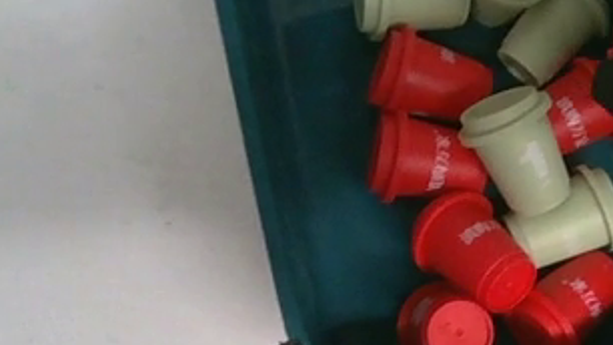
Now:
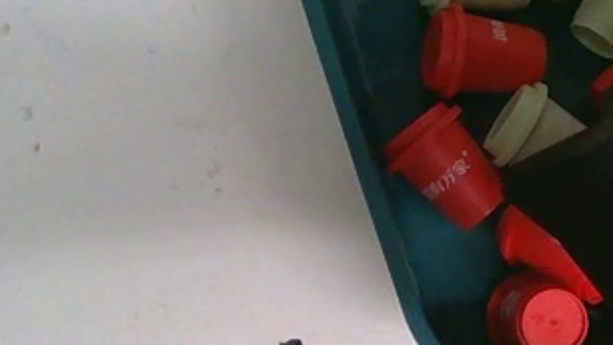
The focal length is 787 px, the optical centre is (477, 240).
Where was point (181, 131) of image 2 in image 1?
[128, 164]
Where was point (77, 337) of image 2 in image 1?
out of view
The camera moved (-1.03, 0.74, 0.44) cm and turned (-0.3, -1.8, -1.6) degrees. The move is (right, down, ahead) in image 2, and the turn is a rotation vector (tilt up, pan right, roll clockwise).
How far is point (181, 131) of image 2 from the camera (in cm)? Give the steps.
Same point in image 1: (128, 164)
Lens distortion: small
With the camera's turn undone = (128, 164) rotated by (0.3, 1.8, 1.6) degrees = (159, 152)
Parallax in x = 159 − 181 = -22 px
Pixels from centre = 159 − 477 = -318 px
Depth = (focal length × move right − pixels from centre × move ahead) ÷ parallax = (787 × (-1.03) − (-318) × 0.44) ÷ (-22) = (-810.61 − (-139.92)) ÷ (-22) = -670.69 ÷ (-22) = 30.5 cm
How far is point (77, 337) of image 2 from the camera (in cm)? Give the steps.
Same point in image 1: out of view, so can't triangulate
Depth ≈ 29.1 cm
